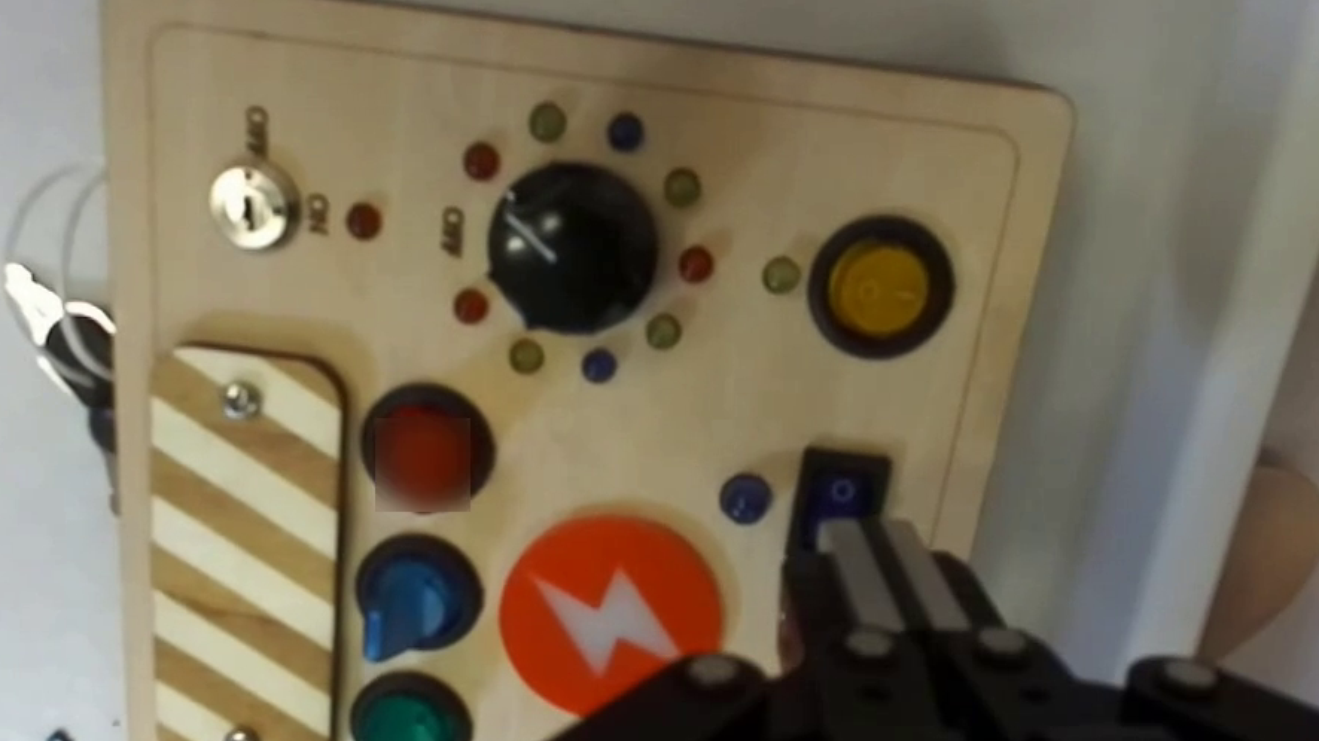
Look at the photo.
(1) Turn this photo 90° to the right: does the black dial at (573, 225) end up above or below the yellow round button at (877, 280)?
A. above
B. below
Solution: A
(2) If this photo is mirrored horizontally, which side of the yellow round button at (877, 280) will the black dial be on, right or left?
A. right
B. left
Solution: A
